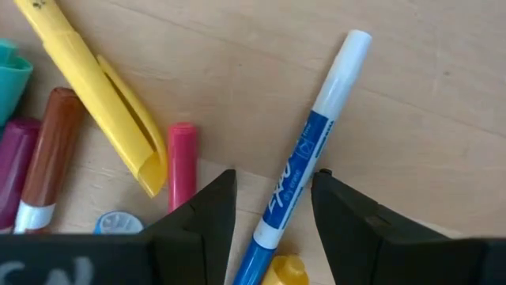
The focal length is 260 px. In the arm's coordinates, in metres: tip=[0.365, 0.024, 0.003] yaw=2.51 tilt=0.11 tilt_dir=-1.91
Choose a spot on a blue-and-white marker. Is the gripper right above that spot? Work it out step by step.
Blue-and-white marker: at (304, 168)
Spot straight below the gripper: (279, 186)
Error right in the image ≈ 0.010 m
Error up in the image ≈ 0.010 m
Image right, in the arm's axes = (cos(yaw), sin(yaw)) = (cos(2.51), sin(2.51)) = (-0.807, 0.590)
Image up, in the arm's axes = (-sin(yaw), cos(yaw)) = (-0.590, -0.807)
Move = error right × image right + error up × image up = 0.010 × (-0.807, 0.590) + 0.010 × (-0.590, -0.807) = (-0.014, -0.002) m
Target = tip + move = (0.365, 0.024) + (-0.014, -0.002) = (0.351, 0.022) m
Distance to move = √((-0.014)² + (-0.002)²) = 0.014 m
Lined up (within 0.02 m)? 0.014 < 0.02, so yes
